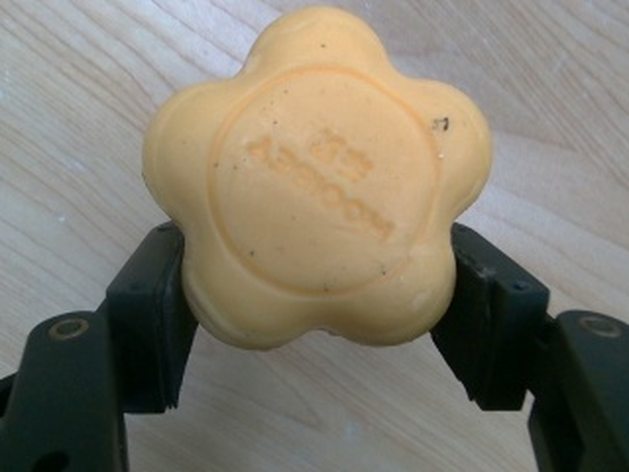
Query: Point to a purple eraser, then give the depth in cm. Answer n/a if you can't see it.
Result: n/a
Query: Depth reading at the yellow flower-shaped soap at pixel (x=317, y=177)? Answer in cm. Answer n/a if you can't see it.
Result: Roughly 7 cm from the viewpoint.
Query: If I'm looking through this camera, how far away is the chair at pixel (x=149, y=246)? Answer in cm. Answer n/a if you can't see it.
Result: n/a
